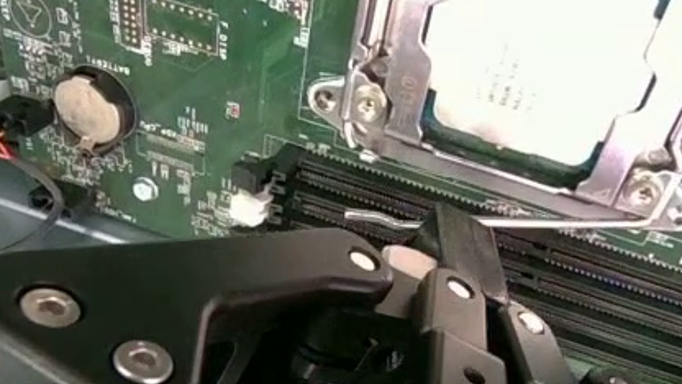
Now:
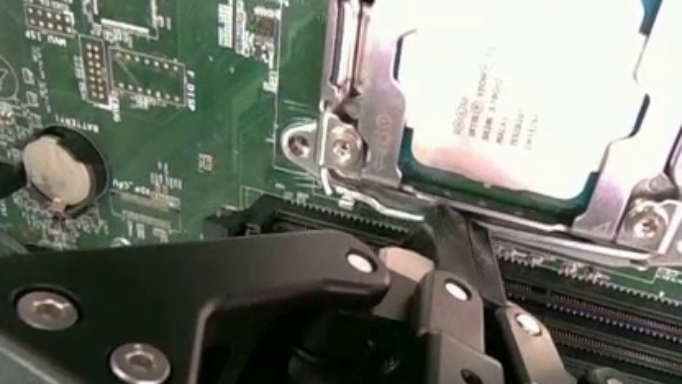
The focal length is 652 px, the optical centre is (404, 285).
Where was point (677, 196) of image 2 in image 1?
[673, 167]
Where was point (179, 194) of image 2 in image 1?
[205, 138]
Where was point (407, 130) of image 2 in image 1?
[430, 92]
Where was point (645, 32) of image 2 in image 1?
[658, 15]
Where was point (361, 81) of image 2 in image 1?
[391, 43]
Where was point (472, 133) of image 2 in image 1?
[492, 99]
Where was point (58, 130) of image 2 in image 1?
[89, 70]
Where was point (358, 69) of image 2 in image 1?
[388, 32]
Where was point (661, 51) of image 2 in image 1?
[671, 35]
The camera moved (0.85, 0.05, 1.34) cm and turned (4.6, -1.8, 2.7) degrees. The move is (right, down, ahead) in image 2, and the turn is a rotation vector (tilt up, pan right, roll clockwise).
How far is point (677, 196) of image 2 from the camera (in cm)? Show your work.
Same point in image 1: (673, 167)
Lens distortion: small
Corrected for the turn = (673, 167) rotated by (-4.6, 1.8, -2.7) degrees = (689, 206)
Shift in x = 689 - 677 = 12 px
Pixels from centre = 689 - 404 = 285 px
Depth = (focal length * move right - pixels from centre * move ahead) / shift = (652 * 0.85 - 285 * 1.34) / 12 = (554.2 - 381.9) / 12 = 172.3 / 12 = 14.4 cm
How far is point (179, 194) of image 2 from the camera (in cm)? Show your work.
Same point in image 1: (205, 138)
Lens distortion: small
Corrected for the turn = (205, 138) rotated by (-4.6, 1.8, -2.7) degrees = (224, 202)
Shift in x = 224 - 179 = 45 px
Pixels from centre = 224 - 404 = -180 px
Depth = (focal length * move right - pixels from centre * move ahead) / shift = (652 * 0.85 - (-180) * 1.34) / 45 = (554.2 - (-241.2)) / 45 = 795.4 / 45 = 17.7 cm
